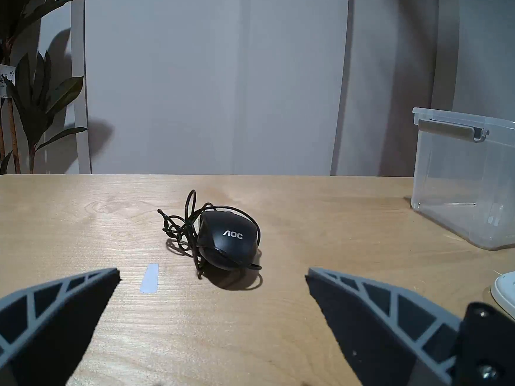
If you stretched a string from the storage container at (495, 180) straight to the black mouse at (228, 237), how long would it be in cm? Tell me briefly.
Roughly 33.0 centimeters.

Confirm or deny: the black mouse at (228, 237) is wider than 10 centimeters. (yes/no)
no

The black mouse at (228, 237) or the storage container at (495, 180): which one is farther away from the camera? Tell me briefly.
Farther: the storage container

